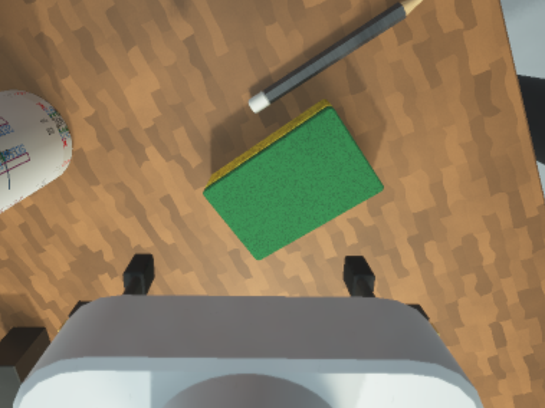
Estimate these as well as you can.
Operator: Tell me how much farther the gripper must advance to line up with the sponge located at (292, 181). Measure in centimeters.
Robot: 6.2 centimeters.
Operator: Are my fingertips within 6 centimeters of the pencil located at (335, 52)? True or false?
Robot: False.
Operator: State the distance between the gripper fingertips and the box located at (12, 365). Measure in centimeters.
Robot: 24.2 centimeters.
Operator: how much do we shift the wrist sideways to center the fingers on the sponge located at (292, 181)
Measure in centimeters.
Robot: Right by 2.6 centimeters.
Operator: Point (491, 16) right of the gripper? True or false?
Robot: True.
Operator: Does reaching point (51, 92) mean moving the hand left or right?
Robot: Left.
